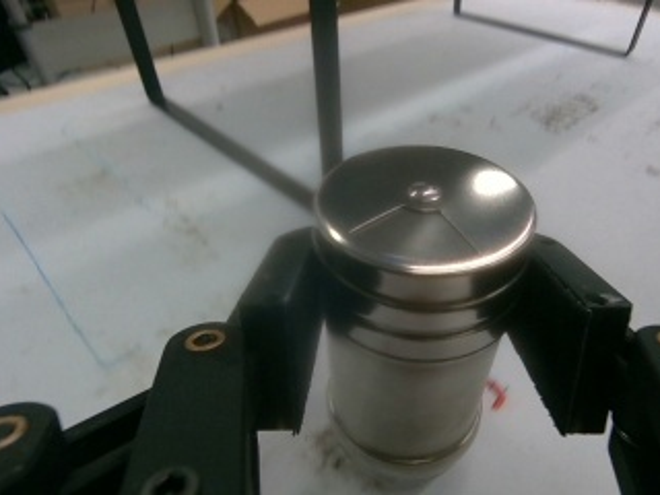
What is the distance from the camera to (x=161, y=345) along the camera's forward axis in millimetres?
170

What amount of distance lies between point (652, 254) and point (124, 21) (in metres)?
0.34

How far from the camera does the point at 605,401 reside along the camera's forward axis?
2.81 inches

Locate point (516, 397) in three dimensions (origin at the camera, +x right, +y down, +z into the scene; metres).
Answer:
(0.063, 0.050, 0.145)

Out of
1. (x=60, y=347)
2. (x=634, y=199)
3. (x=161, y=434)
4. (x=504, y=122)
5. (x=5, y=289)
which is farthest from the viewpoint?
(x=504, y=122)

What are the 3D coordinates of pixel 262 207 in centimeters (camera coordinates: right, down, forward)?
(-3.3, -2.0, 23.3)

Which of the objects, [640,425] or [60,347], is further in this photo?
[60,347]

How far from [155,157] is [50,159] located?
6.0 cm

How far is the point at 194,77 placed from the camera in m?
0.37

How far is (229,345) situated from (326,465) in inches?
3.21

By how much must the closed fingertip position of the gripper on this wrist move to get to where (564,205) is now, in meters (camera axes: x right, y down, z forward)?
(0.102, -0.030, 0.111)

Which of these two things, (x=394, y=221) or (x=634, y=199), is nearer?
(x=394, y=221)

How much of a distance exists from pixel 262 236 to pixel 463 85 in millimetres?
225

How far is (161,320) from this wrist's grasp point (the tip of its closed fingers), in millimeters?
110

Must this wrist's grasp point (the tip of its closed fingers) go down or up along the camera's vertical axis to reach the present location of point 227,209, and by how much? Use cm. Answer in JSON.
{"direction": "up", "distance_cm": 2.7}

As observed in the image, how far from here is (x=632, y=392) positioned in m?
0.06

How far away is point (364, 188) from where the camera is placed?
74mm

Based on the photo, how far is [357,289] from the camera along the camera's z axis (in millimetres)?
68

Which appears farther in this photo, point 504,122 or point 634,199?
point 504,122

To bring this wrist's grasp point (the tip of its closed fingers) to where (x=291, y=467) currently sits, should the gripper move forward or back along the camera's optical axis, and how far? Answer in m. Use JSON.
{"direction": "forward", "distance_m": 0.022}

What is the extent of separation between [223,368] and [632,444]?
62 millimetres

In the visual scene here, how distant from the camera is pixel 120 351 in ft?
0.56

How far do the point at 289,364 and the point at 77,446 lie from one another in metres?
0.03

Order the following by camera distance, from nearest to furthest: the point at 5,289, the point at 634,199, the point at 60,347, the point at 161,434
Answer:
the point at 161,434 < the point at 60,347 < the point at 5,289 < the point at 634,199

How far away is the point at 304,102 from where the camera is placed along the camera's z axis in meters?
0.33

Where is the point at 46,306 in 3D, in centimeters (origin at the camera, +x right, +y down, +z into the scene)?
(-11.3, 2.3, 18.8)

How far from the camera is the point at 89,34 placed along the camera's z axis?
1485 millimetres
